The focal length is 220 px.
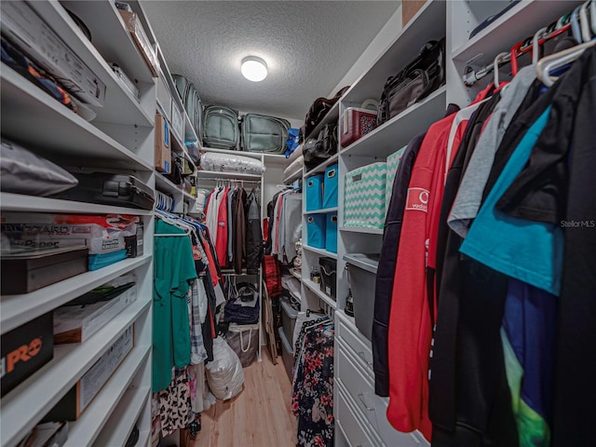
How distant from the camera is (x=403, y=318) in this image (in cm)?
56

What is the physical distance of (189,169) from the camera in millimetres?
1718

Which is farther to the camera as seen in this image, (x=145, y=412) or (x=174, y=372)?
(x=174, y=372)

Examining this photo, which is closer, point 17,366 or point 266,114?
point 17,366

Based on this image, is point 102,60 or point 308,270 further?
point 308,270

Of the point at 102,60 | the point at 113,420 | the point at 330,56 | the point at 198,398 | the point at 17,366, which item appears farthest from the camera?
the point at 330,56

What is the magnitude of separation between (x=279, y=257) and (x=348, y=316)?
107cm

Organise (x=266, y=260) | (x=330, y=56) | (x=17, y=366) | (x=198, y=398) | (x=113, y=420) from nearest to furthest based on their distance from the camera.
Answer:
(x=17, y=366) → (x=113, y=420) → (x=198, y=398) → (x=330, y=56) → (x=266, y=260)

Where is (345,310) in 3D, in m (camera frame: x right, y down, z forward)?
(0.26, 0.47, 1.21)

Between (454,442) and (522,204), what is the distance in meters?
0.45

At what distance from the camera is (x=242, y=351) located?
2.20m

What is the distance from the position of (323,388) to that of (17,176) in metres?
1.54

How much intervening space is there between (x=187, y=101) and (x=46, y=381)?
76.2 inches

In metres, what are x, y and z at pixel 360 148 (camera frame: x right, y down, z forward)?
(0.33, -0.40, 1.18)

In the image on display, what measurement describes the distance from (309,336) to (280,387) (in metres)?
0.96

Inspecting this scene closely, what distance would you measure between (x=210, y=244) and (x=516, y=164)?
1.76 m

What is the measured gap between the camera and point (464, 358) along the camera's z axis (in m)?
0.41

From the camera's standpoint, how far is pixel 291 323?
2027 mm

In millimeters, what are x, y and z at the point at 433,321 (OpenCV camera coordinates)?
(323, 234, 531)

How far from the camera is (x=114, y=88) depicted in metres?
0.72

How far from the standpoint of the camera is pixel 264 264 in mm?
2477

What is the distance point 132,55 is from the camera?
32.8 inches

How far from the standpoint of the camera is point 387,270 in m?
0.62
